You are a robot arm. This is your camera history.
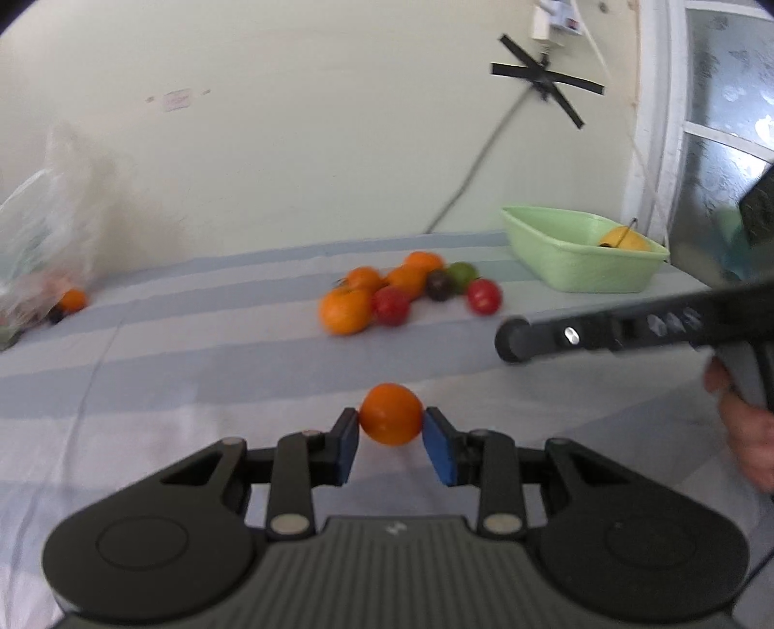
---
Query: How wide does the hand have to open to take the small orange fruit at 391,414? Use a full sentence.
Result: The physical width of the small orange fruit at 391,414 comes out to 2.7 centimeters.
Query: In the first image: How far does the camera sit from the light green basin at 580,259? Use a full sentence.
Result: The light green basin at 580,259 appears at a camera distance of 29.4 centimeters.
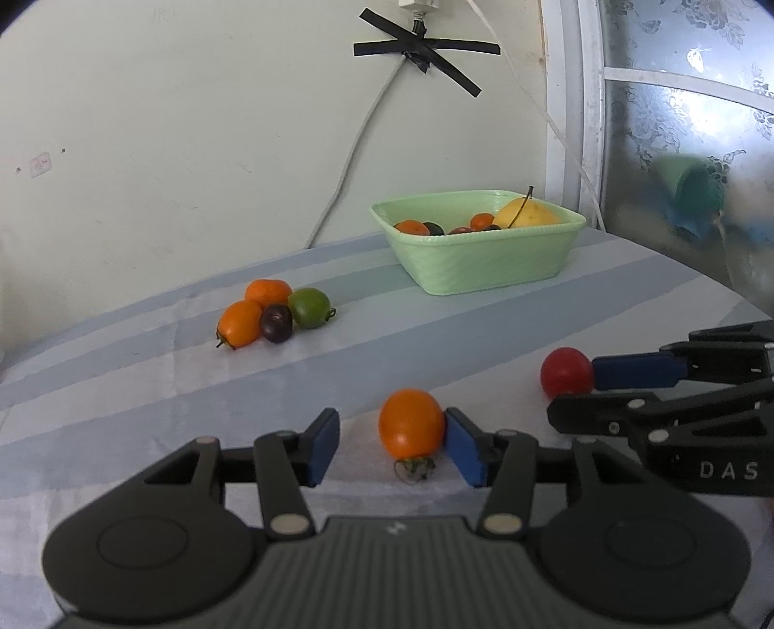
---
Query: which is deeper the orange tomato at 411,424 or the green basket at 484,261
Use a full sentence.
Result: Measured from the camera, the farther of the orange tomato at 411,424 and the green basket at 484,261 is the green basket.
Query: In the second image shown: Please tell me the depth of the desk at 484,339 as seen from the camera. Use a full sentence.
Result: Seen from the camera, the desk at 484,339 lies at a depth of 22.7 centimeters.
